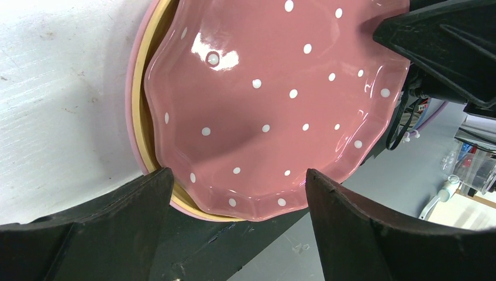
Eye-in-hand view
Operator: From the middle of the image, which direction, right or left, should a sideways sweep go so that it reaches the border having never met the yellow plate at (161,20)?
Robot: Right.
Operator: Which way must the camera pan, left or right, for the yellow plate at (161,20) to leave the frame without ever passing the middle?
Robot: Right.
